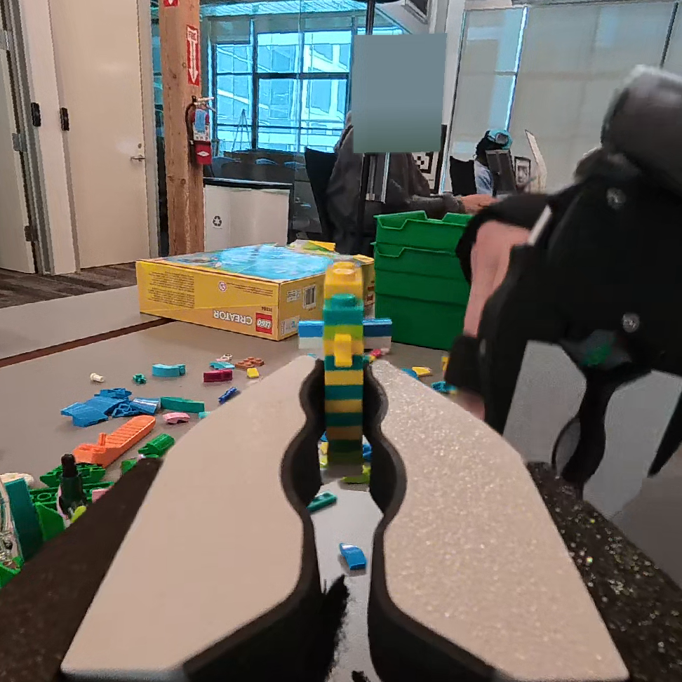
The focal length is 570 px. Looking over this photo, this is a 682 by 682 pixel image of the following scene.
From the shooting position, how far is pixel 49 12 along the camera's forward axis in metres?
4.227

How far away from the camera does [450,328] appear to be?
1.956ft

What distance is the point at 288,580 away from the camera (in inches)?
2.77

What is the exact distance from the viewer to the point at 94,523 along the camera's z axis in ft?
0.260

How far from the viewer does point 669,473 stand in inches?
14.10

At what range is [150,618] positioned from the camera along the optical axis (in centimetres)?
6.5

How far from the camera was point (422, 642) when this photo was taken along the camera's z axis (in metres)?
0.064

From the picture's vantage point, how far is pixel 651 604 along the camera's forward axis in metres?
0.068

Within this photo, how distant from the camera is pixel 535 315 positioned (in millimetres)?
200
